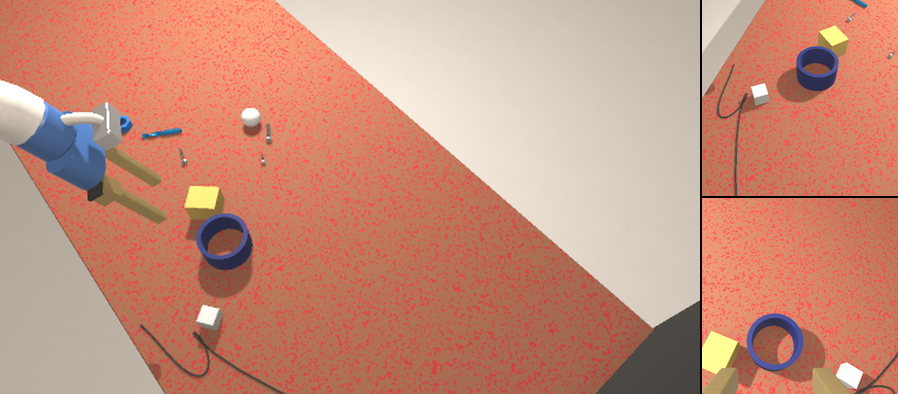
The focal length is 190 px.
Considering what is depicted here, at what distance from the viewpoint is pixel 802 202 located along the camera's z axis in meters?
0.514

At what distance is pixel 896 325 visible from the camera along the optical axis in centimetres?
40.9

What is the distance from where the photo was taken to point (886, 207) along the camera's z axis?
1.834ft

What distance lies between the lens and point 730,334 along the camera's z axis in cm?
33.3

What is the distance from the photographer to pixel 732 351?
0.278 metres

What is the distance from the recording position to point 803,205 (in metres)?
0.509
